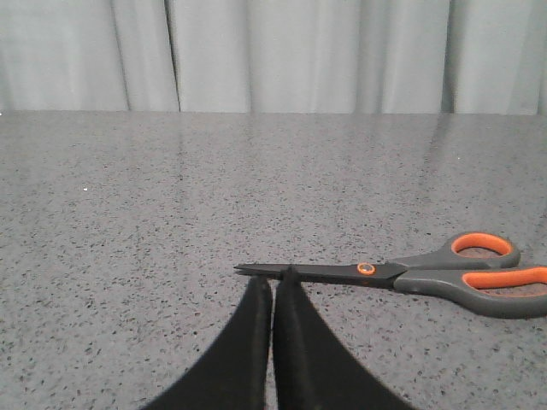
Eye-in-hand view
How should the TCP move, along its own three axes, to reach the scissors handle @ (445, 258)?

11.3 centimeters to the right, 6.7 centimeters down, 14.1 centimeters forward

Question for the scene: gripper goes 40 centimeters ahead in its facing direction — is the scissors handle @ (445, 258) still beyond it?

no

